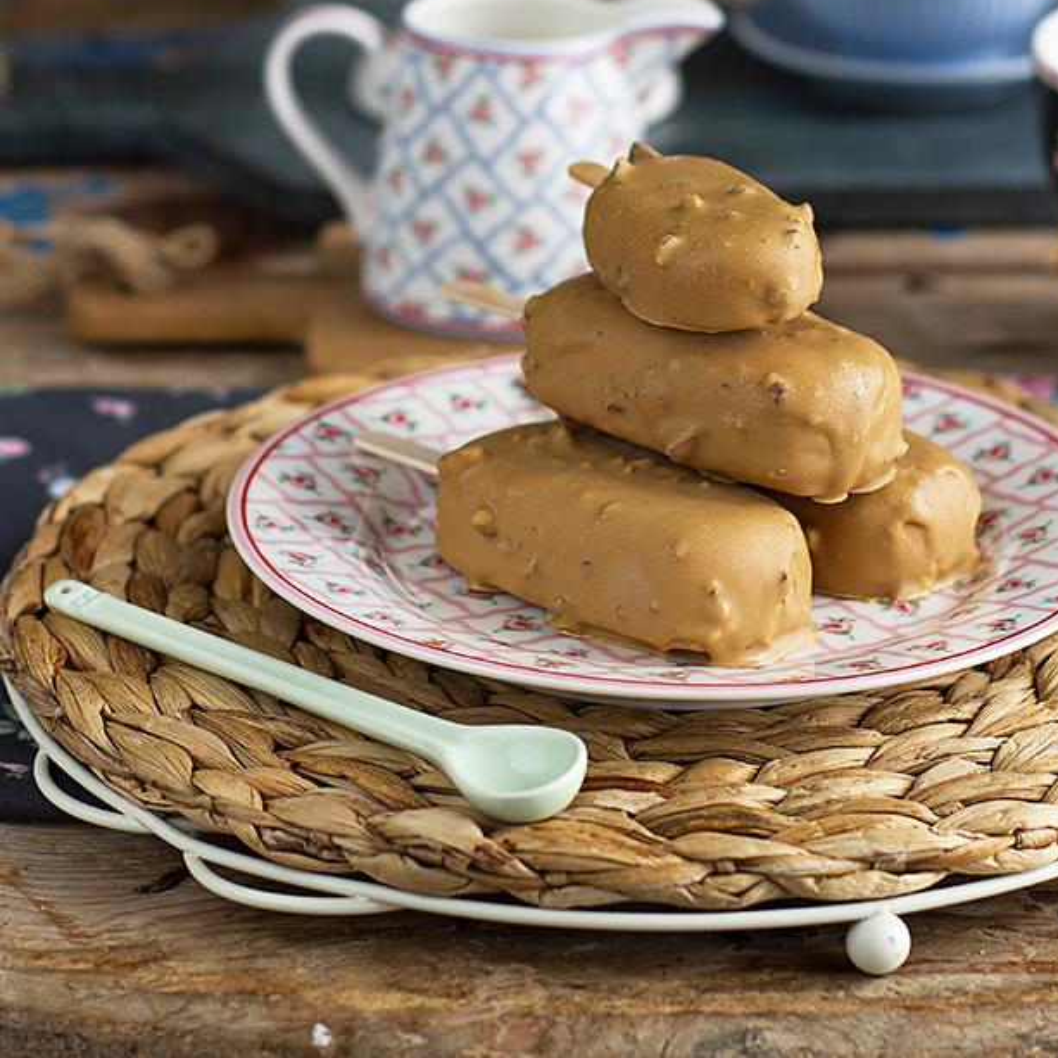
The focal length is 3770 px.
is the mint green ceramic spoon located at (x=456, y=749) closer than 20 in to the camera
a: No
b: Yes
Answer:
a
How far is the patterned creamer jug from me, looking through this camera?
a: 187.3 in
b: 43.0 in
c: 89.8 in
Answer:
b
Is it the spot at (x=905, y=275) or the spot at (x=620, y=534) that's farther from the camera?
a: the spot at (x=620, y=534)
b: the spot at (x=905, y=275)
Answer:
b
Let me know whether the floral patterned plate is farther from the camera than 50 in.
a: Yes
b: No
Answer:
b
Range to the spot at (x=720, y=653)?
a: 34.2 in
b: 18.4 in
c: 9.9 in
Answer:
a
Say the depth of the spot at (x=658, y=258).
a: 34.8 in
b: 16.6 in
Answer:
a
